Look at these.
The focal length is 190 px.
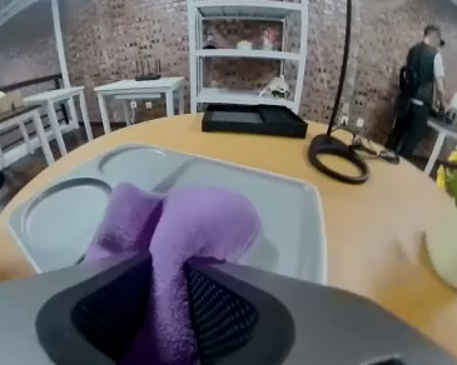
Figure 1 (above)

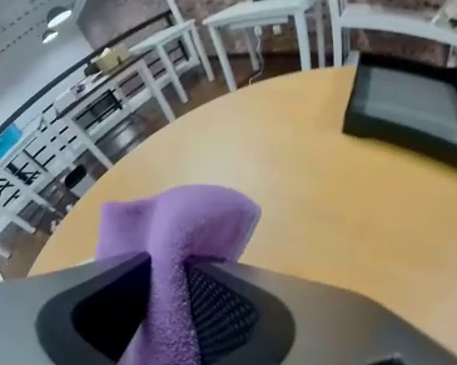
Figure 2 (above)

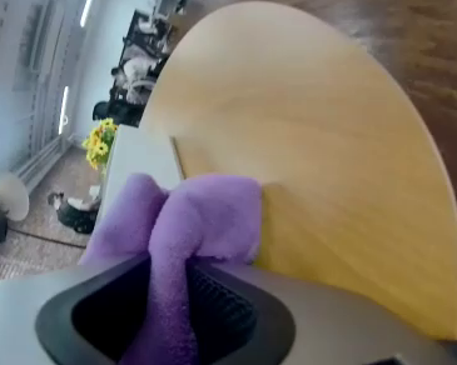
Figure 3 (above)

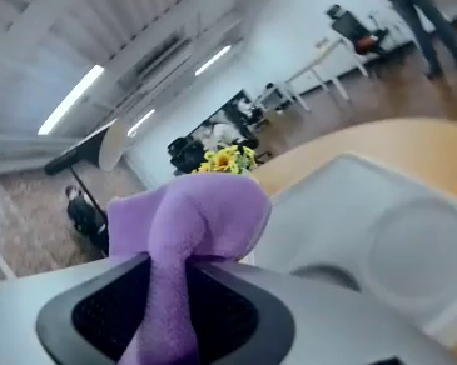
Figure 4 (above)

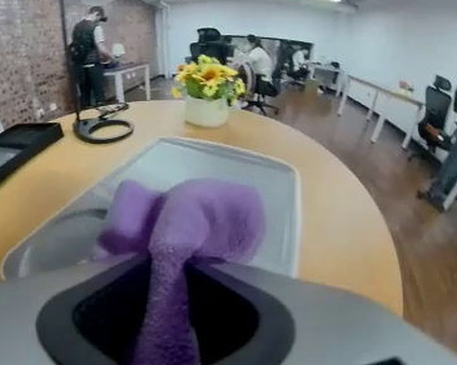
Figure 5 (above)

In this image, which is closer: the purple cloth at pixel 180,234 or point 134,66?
The purple cloth at pixel 180,234.
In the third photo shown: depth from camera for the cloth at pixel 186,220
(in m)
0.10 m.
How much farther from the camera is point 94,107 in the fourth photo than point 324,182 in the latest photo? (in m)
2.55 m.
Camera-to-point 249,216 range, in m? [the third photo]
0.13 m.
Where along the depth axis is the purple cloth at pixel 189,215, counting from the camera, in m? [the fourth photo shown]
0.10 m.
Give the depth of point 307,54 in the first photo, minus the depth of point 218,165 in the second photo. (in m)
1.66 m.
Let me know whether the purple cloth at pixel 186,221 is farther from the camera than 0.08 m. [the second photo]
Yes.
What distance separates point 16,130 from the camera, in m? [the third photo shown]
1.99 m.
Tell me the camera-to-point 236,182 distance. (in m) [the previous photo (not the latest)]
0.11 m.
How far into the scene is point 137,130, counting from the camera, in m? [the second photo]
1.89 m.
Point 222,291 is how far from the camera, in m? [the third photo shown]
0.08 m.
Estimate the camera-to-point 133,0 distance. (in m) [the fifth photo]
2.78 m.
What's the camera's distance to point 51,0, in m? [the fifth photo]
1.04 m.
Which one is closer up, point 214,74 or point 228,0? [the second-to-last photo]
Point 228,0.
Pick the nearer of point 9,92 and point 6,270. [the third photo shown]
Point 6,270.
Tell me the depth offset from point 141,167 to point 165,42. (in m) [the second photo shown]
1.15 m.
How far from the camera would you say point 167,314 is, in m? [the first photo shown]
0.09 m.
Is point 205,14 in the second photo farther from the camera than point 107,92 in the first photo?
Yes.
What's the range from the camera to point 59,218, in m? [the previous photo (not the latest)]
2.03 m.
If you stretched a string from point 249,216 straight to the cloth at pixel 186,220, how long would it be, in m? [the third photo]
0.04 m.
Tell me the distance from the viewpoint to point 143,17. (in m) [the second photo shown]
2.37 m.
